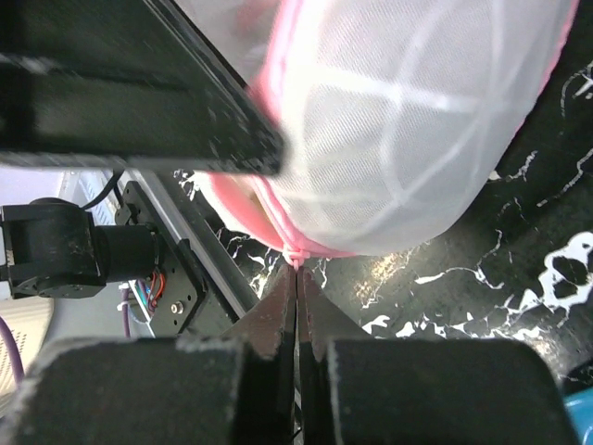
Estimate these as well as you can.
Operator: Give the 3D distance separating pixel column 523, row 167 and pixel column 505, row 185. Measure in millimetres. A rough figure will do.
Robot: 13
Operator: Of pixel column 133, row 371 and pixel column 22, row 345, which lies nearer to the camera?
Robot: pixel column 133, row 371
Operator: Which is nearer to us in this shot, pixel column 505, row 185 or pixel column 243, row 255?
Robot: pixel column 505, row 185
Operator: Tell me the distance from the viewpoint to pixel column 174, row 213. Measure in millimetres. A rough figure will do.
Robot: 411
